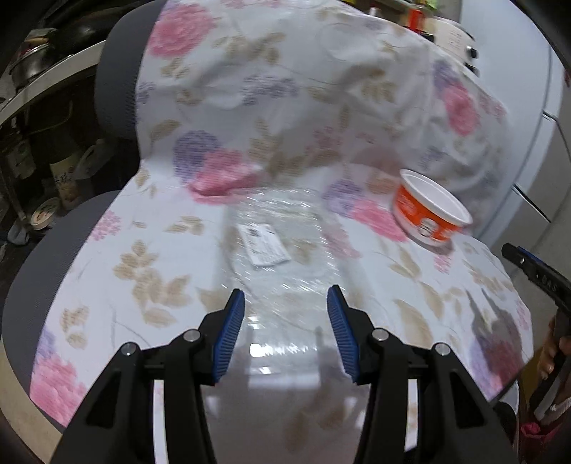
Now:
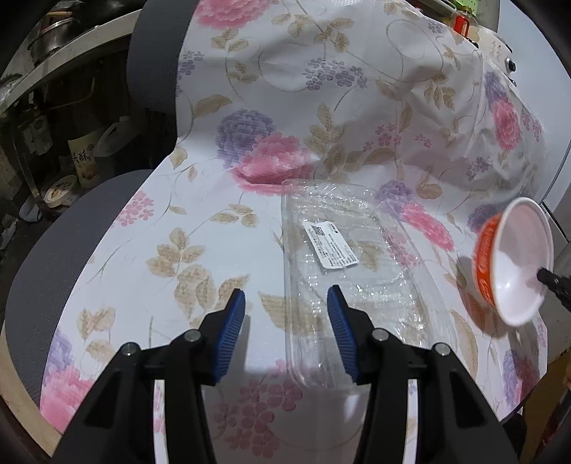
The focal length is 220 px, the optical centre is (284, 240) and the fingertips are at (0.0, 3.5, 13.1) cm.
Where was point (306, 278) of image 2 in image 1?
[239, 274]
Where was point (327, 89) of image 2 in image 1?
[261, 103]
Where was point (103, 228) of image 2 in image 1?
[79, 244]
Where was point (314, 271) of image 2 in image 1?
[247, 268]
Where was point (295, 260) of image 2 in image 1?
[231, 260]
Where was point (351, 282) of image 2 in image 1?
[281, 276]
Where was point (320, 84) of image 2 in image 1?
[255, 99]
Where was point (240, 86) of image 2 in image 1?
[187, 109]
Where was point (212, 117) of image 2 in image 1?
[167, 140]
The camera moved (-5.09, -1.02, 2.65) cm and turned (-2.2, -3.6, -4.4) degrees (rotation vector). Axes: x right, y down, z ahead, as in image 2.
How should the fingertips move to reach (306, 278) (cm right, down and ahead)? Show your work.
Match in image 1: (239, 274)
Lens distortion: small
Corrected for the turn = (239, 274) rotated by (2.2, 3.6, 4.4) degrees = (251, 262)
Disparity in x = 251 − 306 = -55 px
Pixels from centre = 251 − 284 = -33 px
Depth = (focal length × move right − pixels from centre × move ahead) ÷ disparity = (220 × (-5.09) − (-33) × 2.65) ÷ (-55) = (-1119.8 − (-87.45)) ÷ (-55) = -1032.35 ÷ (-55) = 18.8 cm
Right of the camera = (x − centre x) × depth ÷ focal length = (306 − 284) × 18.8 ÷ 220 = 1.9 cm
Down from the camera = (y − centre y) × depth ÷ focal length = (278 − 240) × 18.8 ÷ 220 = 3.2 cm
Offset = (right, down, depth) − fingertips = (1.9, 3.2, 18.8) − (0.0, 3.5, 13.1) = (1.9, -0.3, 5.7) cm
If I closed now, would that point be between the fingertips? no
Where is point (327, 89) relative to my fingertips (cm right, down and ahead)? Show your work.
Match in image 1: (261, 103)
Lens distortion: too large to triangulate
Depth ≈ 21.4 cm
Right of the camera ≈ 5.1 cm
Down from the camera ≈ -18.1 cm
Offset = (right, down, depth) − fingertips = (5.1, -18.1, 21.4) − (0.0, 3.5, 13.1) = (5.1, -21.6, 8.3) cm
If I closed now, would that point be between the fingertips? no
